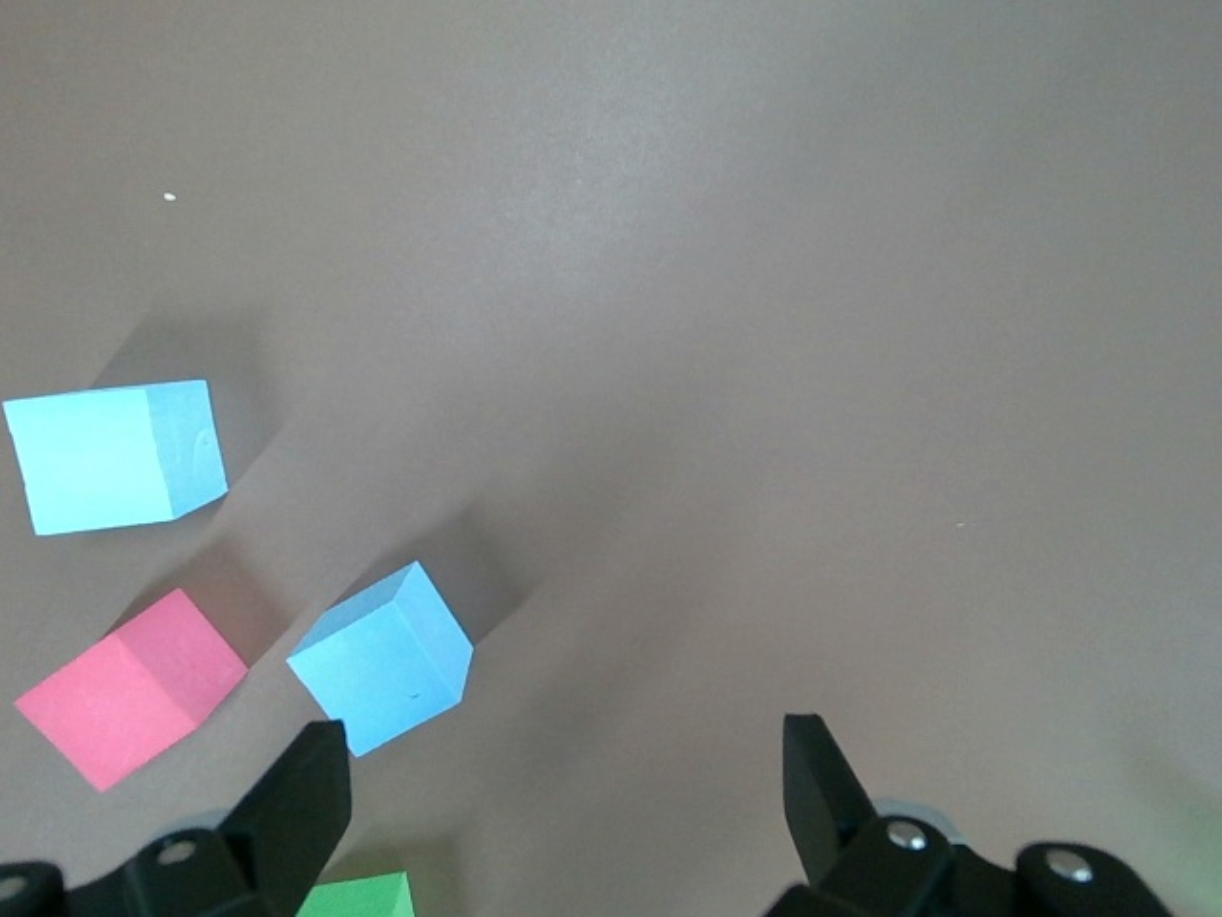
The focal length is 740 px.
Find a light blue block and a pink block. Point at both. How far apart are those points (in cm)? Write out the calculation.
Light blue block: pixel (107, 457), depth ≈ 32.1 cm
Pink block: pixel (142, 688), depth ≈ 34.3 cm
Gap in the image plane ≈ 10.8 cm
Depth gap = 34.3 − 32.1 = 2.2 cm
Straight-line distance = √(gap in the image plane² + depth gap²) = √(10.8² + 2.2²) = 11.0 cm
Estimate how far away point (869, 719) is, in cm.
44.3
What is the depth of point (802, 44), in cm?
36.9
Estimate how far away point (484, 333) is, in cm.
38.3
